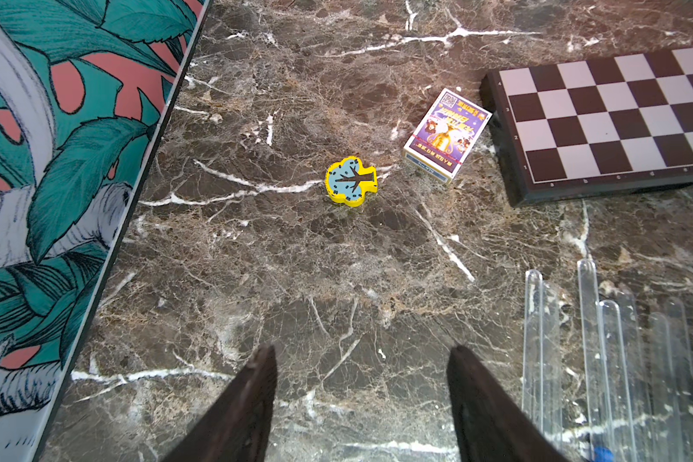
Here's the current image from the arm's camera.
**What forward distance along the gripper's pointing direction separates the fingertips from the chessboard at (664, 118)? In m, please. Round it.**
0.23m.

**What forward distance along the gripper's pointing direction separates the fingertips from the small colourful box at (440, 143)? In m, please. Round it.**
0.24m.

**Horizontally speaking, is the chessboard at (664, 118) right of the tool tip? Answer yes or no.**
Yes.

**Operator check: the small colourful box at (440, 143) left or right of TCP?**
Right.

